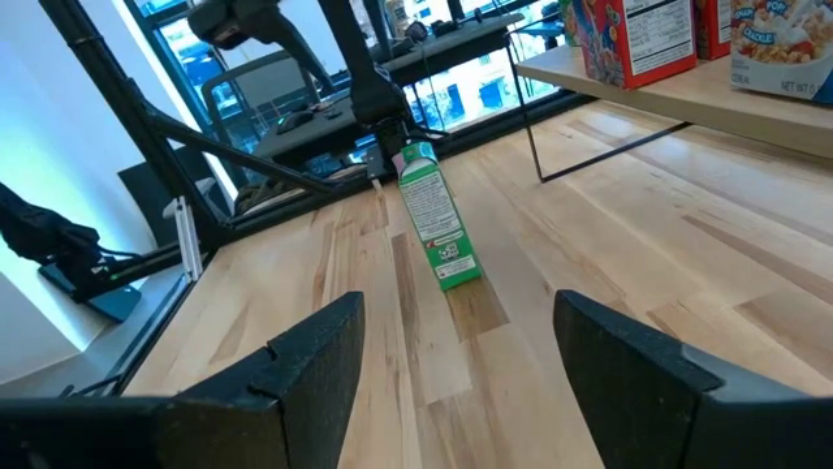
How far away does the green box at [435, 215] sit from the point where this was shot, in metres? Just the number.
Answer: 0.366
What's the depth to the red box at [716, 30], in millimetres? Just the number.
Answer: 247
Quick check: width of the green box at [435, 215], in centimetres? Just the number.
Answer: 3.8
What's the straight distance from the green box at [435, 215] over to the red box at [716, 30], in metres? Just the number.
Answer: 0.227
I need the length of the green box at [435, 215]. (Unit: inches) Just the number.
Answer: 5.3
